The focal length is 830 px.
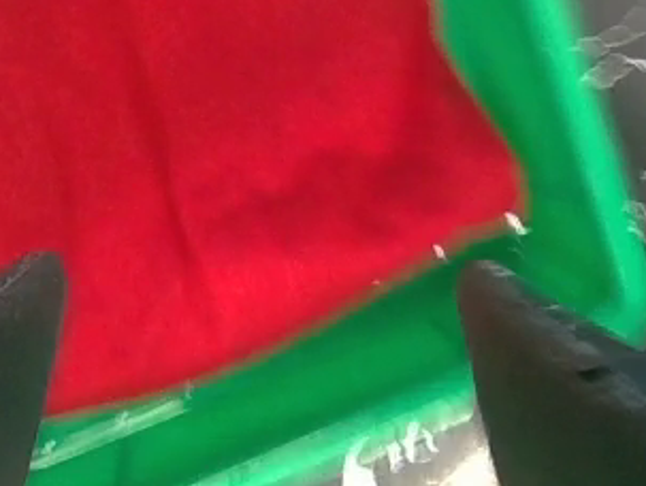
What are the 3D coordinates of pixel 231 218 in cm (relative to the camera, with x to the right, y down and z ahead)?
(-3.0, -0.8, 26.8)

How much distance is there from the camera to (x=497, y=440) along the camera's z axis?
131 millimetres

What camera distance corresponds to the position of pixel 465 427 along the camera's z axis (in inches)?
13.30

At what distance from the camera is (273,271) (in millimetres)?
268

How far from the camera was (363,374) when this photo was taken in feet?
0.937

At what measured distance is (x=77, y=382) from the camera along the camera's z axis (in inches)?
10.61

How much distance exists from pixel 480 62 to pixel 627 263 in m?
0.081

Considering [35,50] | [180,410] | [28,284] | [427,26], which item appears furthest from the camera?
[180,410]

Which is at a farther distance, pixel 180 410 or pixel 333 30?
pixel 180 410

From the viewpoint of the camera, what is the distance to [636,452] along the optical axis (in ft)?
0.272

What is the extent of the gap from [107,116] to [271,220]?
6.2cm

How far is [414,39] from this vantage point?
270 millimetres

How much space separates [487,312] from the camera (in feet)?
0.447

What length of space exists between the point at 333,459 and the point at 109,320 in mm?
83

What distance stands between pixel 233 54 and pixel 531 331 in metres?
0.172

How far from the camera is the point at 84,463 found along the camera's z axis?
29.0 centimetres

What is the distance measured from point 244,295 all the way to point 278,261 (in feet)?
0.051

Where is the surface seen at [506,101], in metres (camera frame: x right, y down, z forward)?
(0.061, -0.048, 0.281)

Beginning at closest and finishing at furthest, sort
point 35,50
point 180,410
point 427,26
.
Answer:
1. point 35,50
2. point 427,26
3. point 180,410

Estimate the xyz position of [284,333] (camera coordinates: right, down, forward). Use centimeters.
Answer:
(-1.3, 2.9, 27.8)

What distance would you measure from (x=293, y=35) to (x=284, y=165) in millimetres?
42

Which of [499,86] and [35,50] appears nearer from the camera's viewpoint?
[35,50]
